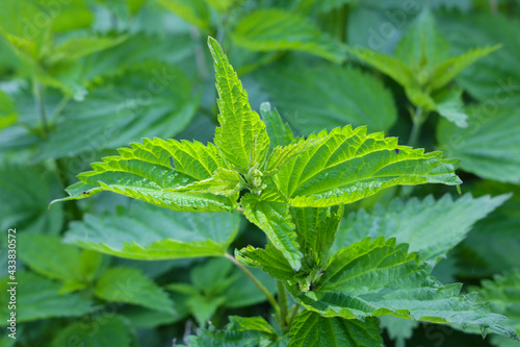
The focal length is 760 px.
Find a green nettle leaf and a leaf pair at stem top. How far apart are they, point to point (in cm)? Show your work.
Green nettle leaf: at (358, 168), depth ~ 22.8 cm
Leaf pair at stem top: at (261, 166), depth ~ 22.6 cm
Gap across the image ~ 2.9 cm
Depth gap = 22.8 - 22.6 = 0.2 cm
Distance = sqrt(gap across the image**2 + depth gap**2) = sqrt(2.9**2 + 0.2**2) = 2.9 cm
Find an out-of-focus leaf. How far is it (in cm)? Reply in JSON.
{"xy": [155, 232], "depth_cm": 29.5}
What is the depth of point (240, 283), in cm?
36.7
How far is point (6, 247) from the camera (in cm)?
37.7
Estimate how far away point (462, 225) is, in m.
0.26
